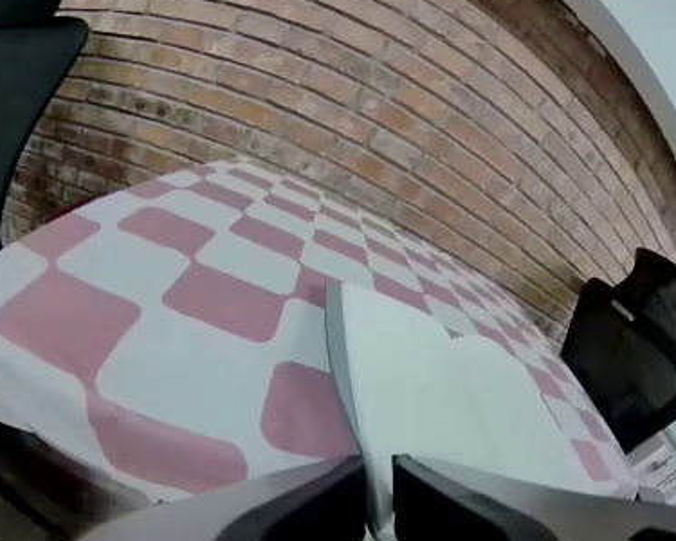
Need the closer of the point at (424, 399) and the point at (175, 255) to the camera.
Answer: the point at (424, 399)
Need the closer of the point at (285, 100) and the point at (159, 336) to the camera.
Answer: the point at (159, 336)
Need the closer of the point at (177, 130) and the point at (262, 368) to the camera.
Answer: the point at (262, 368)
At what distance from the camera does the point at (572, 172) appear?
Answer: 56.1 centimetres
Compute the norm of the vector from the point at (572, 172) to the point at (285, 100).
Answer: 71.3 centimetres
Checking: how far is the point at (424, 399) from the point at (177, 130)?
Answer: 73.5 centimetres
